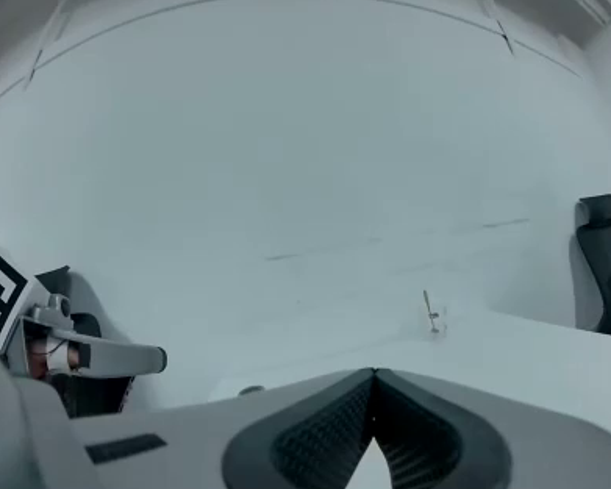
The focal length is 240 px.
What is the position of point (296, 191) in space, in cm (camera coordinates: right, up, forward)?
(-3.0, 15.2, 69.0)

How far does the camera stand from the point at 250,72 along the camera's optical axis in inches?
28.51

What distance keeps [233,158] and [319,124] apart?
0.28 m

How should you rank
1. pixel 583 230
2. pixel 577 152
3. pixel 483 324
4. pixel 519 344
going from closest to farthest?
pixel 519 344 < pixel 483 324 < pixel 583 230 < pixel 577 152

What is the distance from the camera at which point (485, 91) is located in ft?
2.38

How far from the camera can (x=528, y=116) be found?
2.350 feet

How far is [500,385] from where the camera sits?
28.1cm

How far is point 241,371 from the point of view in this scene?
2.124ft

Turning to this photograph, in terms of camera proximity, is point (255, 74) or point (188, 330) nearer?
point (188, 330)

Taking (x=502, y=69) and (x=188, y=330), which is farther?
(x=502, y=69)

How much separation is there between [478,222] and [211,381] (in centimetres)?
100.9

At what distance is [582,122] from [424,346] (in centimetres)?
172.3

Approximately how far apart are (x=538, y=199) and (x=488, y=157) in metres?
0.33

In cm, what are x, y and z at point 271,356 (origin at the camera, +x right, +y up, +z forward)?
(-10.9, -31.3, 65.1)

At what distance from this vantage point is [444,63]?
73.4cm

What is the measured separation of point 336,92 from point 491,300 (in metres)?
0.91

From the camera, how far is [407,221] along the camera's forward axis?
2.231ft

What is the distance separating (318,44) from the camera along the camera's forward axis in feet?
2.41

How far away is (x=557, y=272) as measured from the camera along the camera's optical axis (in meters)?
0.65

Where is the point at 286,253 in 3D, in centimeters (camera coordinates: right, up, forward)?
(-5.2, -2.6, 67.6)

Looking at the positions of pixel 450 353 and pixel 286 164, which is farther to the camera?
pixel 286 164

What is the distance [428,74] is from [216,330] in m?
1.15

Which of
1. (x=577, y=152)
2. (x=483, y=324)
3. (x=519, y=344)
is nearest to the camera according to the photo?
(x=519, y=344)
